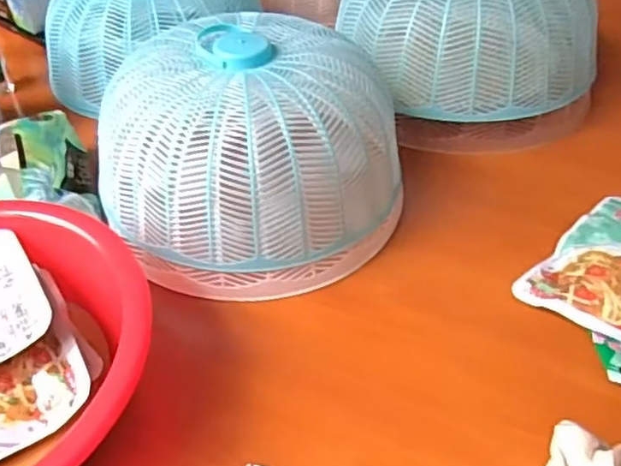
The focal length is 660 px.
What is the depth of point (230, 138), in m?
0.43
